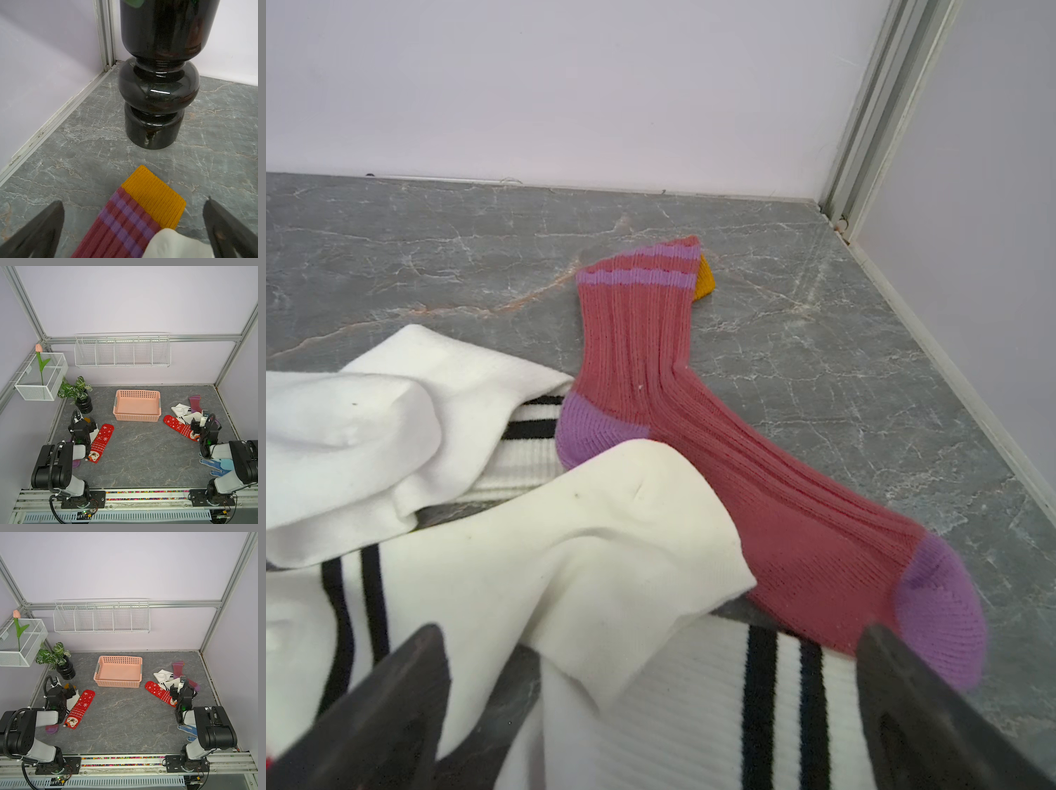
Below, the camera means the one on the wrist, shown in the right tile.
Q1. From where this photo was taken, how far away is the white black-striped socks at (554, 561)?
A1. 16.7 cm

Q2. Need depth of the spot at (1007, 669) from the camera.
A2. 18.4 cm

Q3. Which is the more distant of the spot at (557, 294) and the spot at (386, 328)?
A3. the spot at (557, 294)

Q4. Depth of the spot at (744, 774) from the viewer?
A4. 14.1 cm

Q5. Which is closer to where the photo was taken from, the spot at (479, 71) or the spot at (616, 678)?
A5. the spot at (616, 678)

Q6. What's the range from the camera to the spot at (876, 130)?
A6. 40.3 cm

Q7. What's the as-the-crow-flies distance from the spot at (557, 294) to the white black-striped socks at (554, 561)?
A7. 17.2 cm

